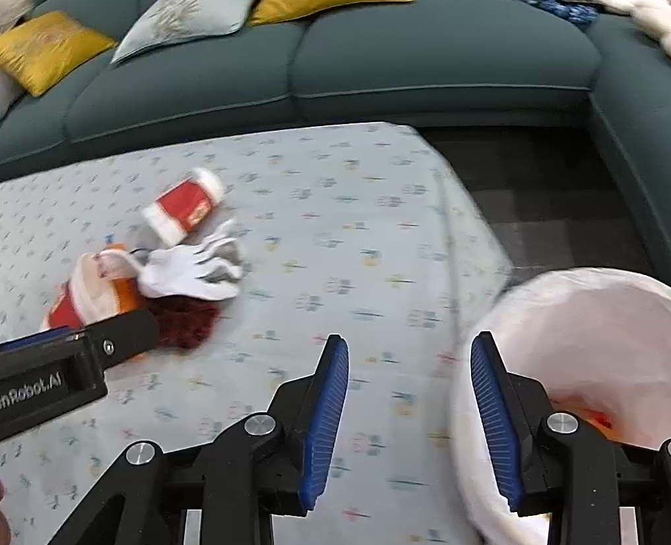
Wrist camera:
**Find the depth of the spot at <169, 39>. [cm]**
I'd say 91.6cm.

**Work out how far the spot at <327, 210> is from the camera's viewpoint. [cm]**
Maybe 41.2cm.

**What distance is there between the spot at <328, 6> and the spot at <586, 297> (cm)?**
Roughly 94.8cm.

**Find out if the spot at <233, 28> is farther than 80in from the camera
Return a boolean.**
False

